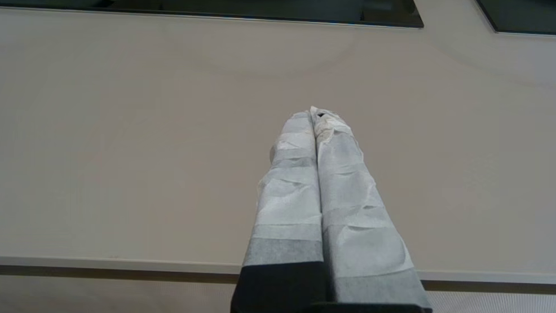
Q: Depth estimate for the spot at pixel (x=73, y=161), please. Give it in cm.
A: 28
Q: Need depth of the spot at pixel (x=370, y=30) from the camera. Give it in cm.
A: 38
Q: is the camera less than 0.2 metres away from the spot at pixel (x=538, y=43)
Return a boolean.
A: false
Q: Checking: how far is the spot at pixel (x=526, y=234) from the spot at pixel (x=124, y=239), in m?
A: 0.27
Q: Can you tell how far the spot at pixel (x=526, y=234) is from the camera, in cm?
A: 25
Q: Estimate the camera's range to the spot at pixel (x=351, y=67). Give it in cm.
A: 35
